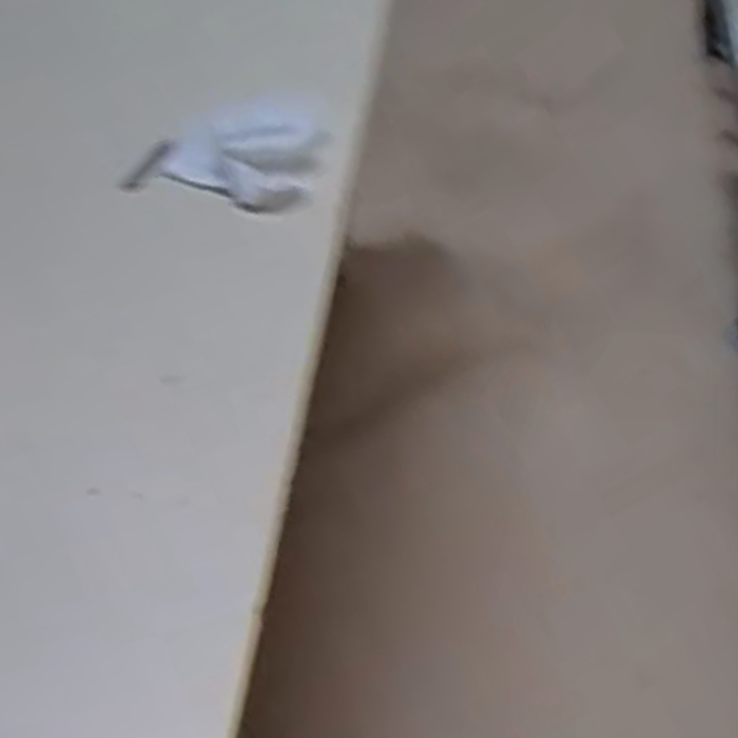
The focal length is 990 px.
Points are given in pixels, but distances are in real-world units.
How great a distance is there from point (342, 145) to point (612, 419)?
0.927 meters

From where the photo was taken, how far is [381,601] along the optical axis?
199.1 centimetres

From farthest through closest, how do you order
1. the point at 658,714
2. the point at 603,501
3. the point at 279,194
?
the point at 603,501 > the point at 658,714 > the point at 279,194

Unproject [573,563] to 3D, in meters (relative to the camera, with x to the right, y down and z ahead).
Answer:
(0.401, 0.380, 1.907)

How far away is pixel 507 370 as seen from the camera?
206.4 cm

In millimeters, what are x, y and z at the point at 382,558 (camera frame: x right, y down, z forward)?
(28, 379, 1971)

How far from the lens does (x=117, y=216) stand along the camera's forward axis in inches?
52.51

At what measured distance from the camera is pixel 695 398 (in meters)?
1.943

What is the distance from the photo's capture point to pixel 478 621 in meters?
1.906

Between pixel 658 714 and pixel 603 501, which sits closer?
pixel 658 714

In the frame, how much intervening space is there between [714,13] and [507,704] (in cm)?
180.5

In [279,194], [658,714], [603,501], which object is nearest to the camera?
[279,194]

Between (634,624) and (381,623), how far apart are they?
1.628 ft

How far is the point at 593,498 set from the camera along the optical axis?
6.361 feet

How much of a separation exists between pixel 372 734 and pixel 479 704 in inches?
9.87

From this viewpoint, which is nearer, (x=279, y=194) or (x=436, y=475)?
(x=279, y=194)

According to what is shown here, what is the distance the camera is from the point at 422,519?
76.67 inches

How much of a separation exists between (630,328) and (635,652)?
0.669 metres

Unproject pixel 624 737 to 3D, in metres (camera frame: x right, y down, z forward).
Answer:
(0.462, 0.666, 1.749)

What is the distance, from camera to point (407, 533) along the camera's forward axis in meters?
1.950

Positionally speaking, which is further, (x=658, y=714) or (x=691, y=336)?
(x=691, y=336)

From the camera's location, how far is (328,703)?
196.5 centimetres

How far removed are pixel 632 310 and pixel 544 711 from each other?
846 mm
